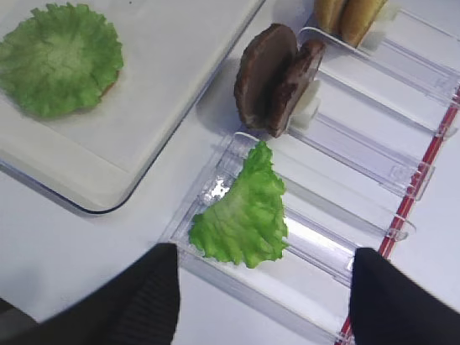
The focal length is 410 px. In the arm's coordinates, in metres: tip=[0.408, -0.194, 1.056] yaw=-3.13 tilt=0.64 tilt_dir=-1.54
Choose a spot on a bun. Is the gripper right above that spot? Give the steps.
Bun: at (363, 7)
Where the gripper would land: (270, 282)
Offset right in the picture ≈ 0.079 m
Offset up in the picture ≈ 0.227 m
Picture right, in the arm's axes = (cos(yaw), sin(yaw)) = (cos(-3.13), sin(-3.13)) = (-1.000, -0.012)
Picture up, in the arm's axes = (-sin(yaw), cos(yaw)) = (0.012, -1.000)
Move = offset right × picture right + offset up × picture up = 0.079 × (-1.000, -0.012) + 0.227 × (0.012, -1.000) = (-0.076, -0.228) m
Goal = tip + move = (0.408, -0.194) + (-0.076, -0.228) = (0.332, -0.422) m
Length of the move = √((-0.076)² + (-0.228)²) = 0.240 m
Lined up (within 0.02 m)? 0.240 ≥ 0.02, so no
